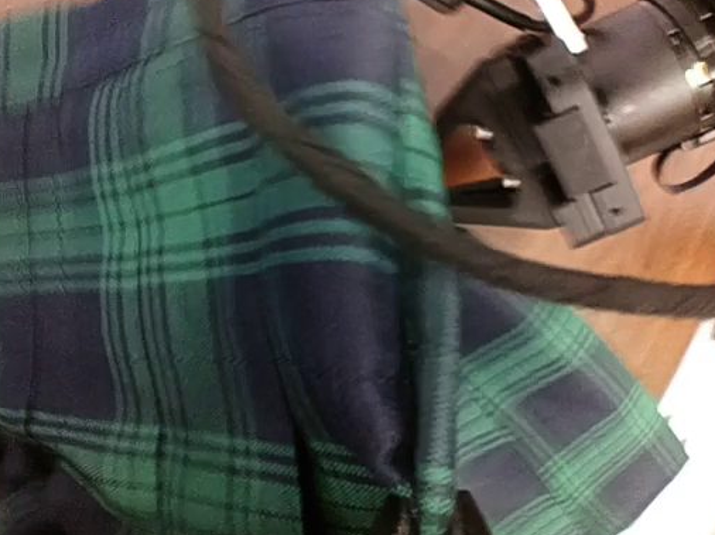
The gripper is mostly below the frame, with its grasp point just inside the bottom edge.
How far is the plaid cloth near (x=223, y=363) displaced sideways from the gripper fingers, in cm? Number only. Use signs: + is left.
=> 6.1
In the end effector frame, what up/down move lines me up with the plaid cloth, in cm? Number only. Count up as positive.
=> 0.7
Give the along-axis distance from the fingertip plane to the plaid cloth. In cm, please. Number only.
=> 4.2
